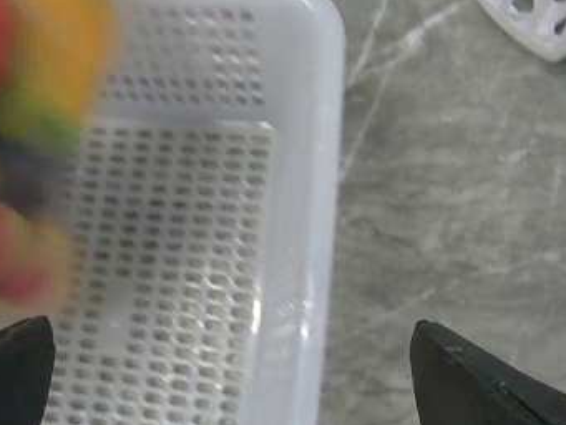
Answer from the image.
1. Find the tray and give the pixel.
<206, 278>
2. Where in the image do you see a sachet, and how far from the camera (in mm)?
Not in this picture
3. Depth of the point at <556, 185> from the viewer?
Approx. 408 mm
